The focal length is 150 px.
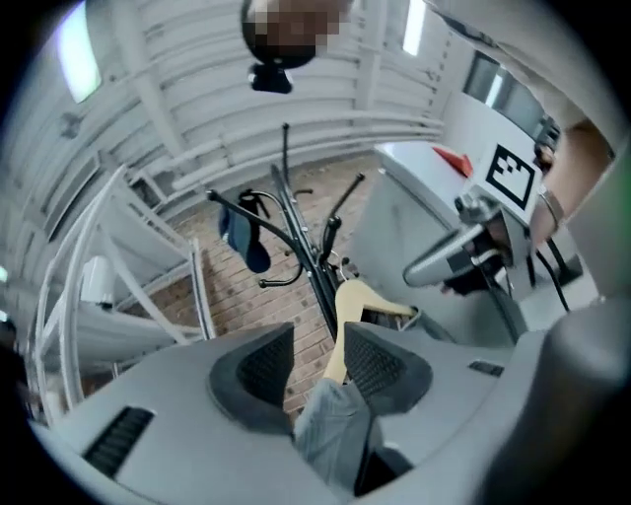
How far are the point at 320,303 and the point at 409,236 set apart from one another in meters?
0.310

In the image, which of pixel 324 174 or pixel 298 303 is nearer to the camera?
pixel 298 303

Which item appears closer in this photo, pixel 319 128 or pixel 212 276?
pixel 212 276

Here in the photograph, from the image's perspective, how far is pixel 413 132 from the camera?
5.331ft

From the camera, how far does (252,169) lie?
110.0 cm

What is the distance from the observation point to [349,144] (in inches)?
54.19

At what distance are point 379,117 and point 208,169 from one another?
1.736 m

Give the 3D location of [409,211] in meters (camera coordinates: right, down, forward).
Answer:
(0.242, -0.105, 0.347)

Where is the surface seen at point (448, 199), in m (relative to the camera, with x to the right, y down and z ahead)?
(0.282, -0.112, 0.250)

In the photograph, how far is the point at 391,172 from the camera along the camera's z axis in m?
0.329

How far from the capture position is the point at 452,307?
1.033 feet

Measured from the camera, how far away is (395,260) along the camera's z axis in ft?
1.570

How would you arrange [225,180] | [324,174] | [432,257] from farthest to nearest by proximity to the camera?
[324,174]
[225,180]
[432,257]

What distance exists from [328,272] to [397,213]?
270mm

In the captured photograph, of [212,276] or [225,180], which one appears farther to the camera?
[225,180]

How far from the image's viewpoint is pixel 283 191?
0.374m

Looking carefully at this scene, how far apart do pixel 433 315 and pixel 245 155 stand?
1.431 meters

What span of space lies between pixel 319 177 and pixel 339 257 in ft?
2.549

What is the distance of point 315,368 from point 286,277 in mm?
481

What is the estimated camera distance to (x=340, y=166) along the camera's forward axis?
4.301 feet

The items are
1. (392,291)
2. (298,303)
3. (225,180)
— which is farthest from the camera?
(225,180)

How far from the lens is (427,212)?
0.979 feet

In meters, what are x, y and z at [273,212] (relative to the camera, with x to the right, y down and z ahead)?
(-0.306, -0.273, 1.000)
